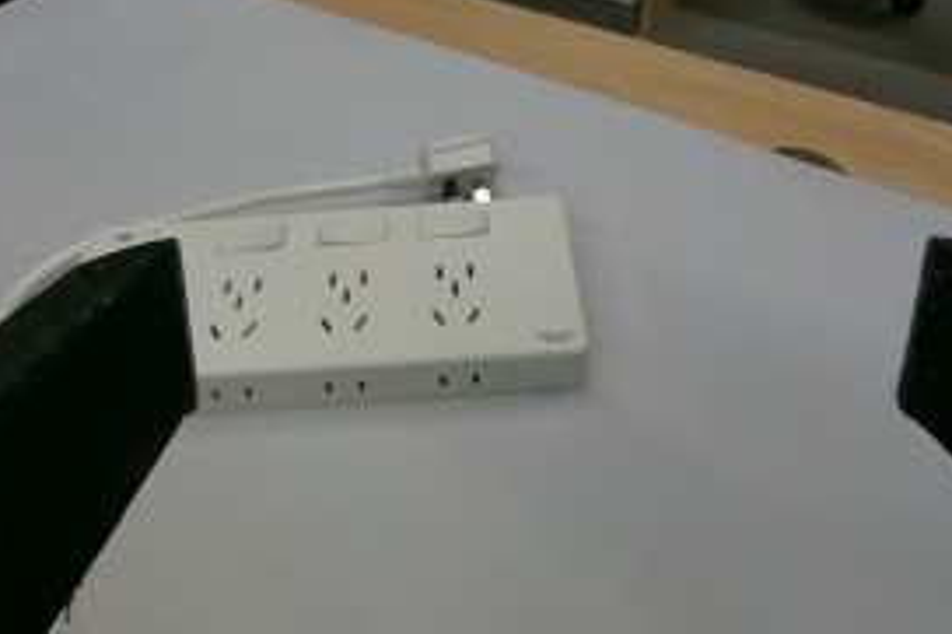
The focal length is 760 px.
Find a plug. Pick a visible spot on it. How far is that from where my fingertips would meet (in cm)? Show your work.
Where the fingertips would meet: pixel (534, 271), depth ≈ 11.2 cm
Plug: pixel (456, 162), depth ≈ 34.9 cm
Forward = object depth − fingertip depth = 34.9 − 11.2 = 23.7 cm
Right of the fingertips ≈ -1.6 cm
Down from the fingertips ≈ -3.2 cm
Distance = √(forward² + right² + down²) = √(23.7² + (-1.6)² + (-3.2)²) = 24.0 cm
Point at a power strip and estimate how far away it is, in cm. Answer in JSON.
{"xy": [376, 306], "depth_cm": 29.9}
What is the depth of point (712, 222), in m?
0.355
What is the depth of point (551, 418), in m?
0.287
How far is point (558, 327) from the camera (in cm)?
28.6
